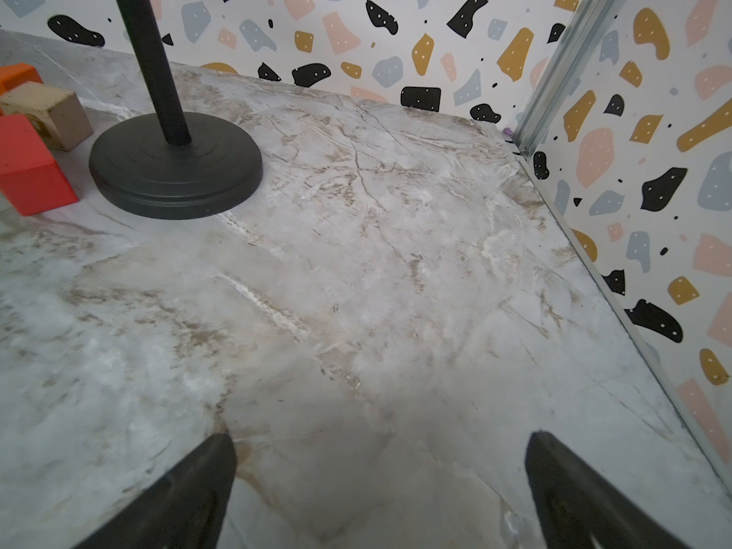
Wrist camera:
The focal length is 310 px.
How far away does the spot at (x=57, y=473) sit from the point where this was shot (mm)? approx. 129 mm
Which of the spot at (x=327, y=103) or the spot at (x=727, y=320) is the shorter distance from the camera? the spot at (x=727, y=320)
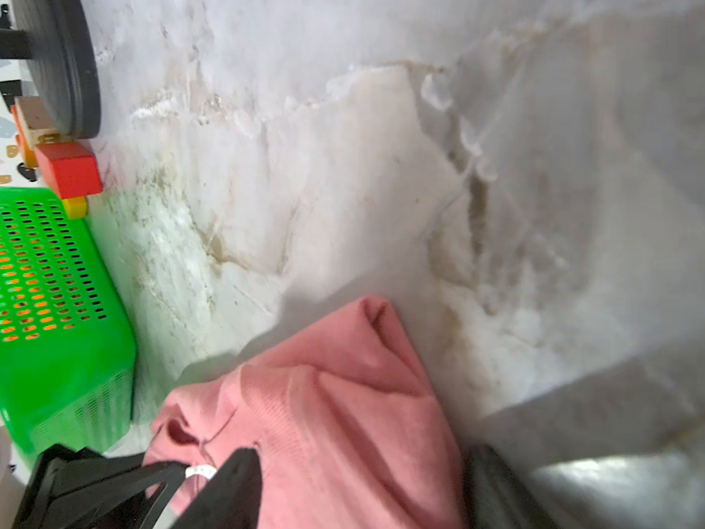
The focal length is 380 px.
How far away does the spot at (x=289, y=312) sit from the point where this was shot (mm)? approx. 145 mm
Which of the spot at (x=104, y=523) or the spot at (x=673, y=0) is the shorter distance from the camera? the spot at (x=673, y=0)
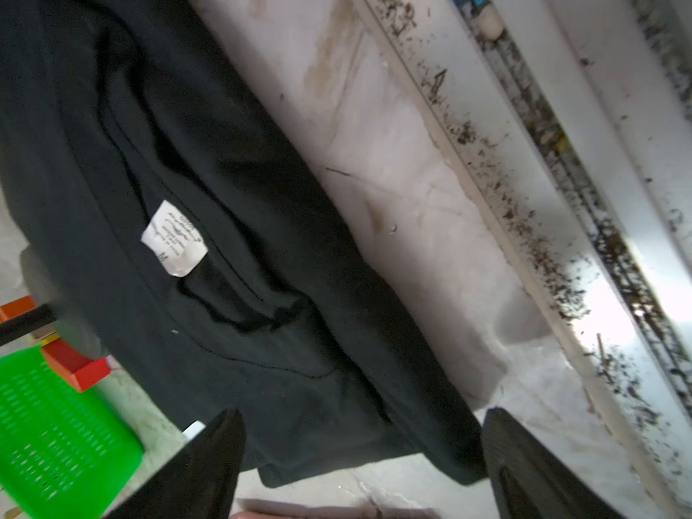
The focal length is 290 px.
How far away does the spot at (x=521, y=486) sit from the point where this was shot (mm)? approx. 75 mm
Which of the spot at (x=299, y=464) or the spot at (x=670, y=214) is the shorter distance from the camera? the spot at (x=670, y=214)
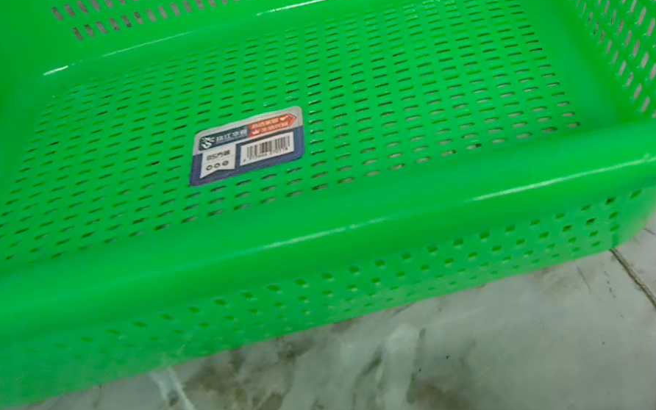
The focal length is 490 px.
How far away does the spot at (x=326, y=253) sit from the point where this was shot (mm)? approx. 114 mm
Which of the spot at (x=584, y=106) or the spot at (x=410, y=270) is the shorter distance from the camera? the spot at (x=410, y=270)
